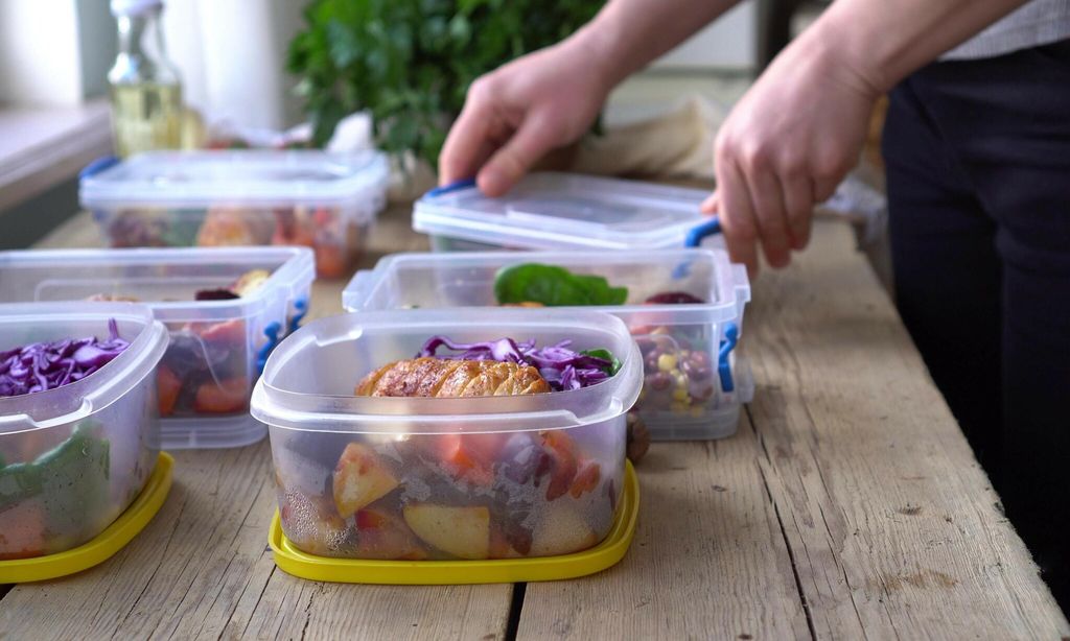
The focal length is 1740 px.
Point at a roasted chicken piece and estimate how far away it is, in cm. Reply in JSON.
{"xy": [452, 378], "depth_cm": 76.5}
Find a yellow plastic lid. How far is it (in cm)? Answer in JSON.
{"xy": [466, 567], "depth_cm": 74.8}
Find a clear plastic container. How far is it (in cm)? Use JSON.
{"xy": [660, 332], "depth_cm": 89.1}
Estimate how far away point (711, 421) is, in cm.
89.6
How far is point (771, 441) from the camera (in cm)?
89.4
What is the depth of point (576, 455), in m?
0.746
